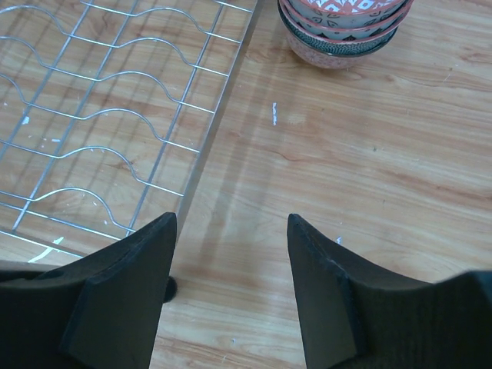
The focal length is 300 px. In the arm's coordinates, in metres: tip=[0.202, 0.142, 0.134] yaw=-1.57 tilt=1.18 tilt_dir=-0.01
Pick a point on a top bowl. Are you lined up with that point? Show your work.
Top bowl: pixel (330, 13)
Spot straight below the gripper: (232, 247)
Offset right in the image ≈ 0.074 m
Offset up in the image ≈ 0.166 m
Image right, in the arm's axes = (cos(yaw), sin(yaw)) = (cos(-1.57), sin(-1.57)) = (0.001, -1.000)
Image up, in the arm's axes = (-sin(yaw), cos(yaw)) = (1.000, 0.001)
Move = offset right × image right + offset up × image up = 0.074 × (0.001, -1.000) + 0.166 × (1.000, 0.001) = (0.166, -0.074) m
Goal = tip + move = (0.202, 0.142) + (0.166, -0.074) = (0.368, 0.068) m
Length of the move = √(0.166² + (-0.074)²) = 0.182 m
Lined up (within 0.02 m)? 0.182 ≥ 0.02, so no
